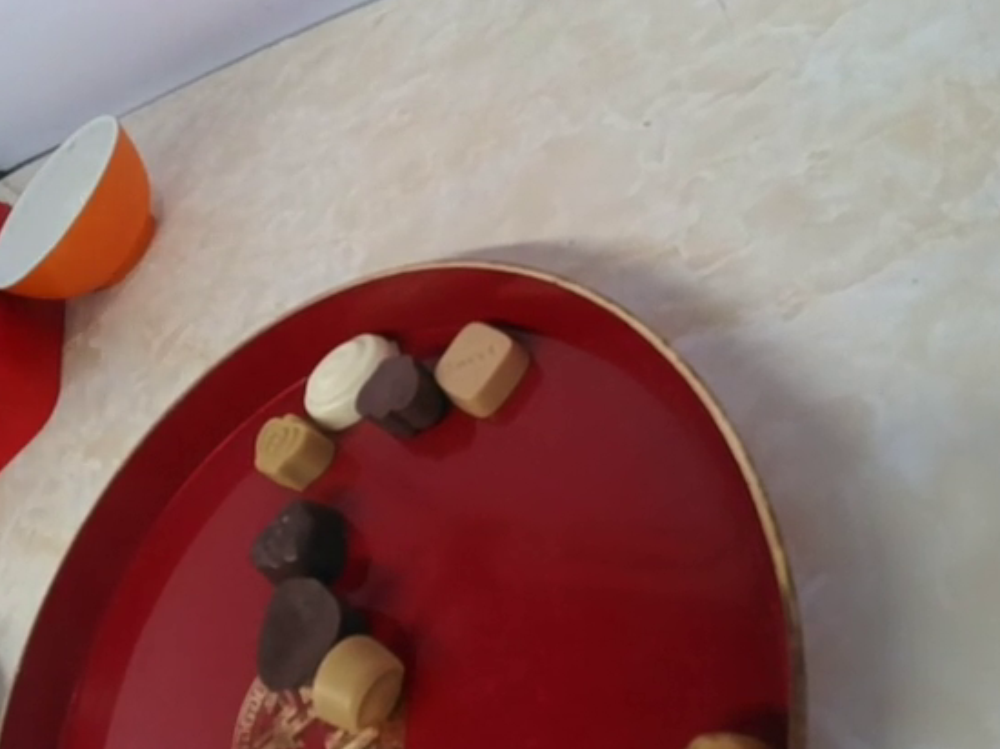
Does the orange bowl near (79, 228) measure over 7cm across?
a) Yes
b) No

a)

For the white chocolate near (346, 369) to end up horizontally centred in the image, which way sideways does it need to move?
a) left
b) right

b)

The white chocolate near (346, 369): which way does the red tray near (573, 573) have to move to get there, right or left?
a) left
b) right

a)

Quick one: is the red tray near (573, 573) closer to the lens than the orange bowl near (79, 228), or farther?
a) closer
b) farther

a)

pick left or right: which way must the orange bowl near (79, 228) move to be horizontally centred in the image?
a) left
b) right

b)

